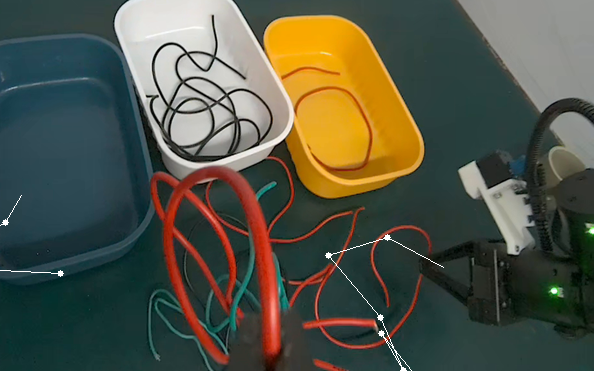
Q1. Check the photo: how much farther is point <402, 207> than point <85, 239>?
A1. approx. 0.146 m

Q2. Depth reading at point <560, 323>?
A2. approx. 0.402 m

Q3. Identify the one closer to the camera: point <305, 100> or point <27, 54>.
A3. point <27, 54>

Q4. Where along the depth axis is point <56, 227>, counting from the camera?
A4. approx. 0.431 m

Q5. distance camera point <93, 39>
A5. approx. 0.460 m

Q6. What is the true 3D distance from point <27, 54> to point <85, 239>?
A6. approx. 0.205 m

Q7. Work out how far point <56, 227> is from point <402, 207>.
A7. approx. 0.404 m

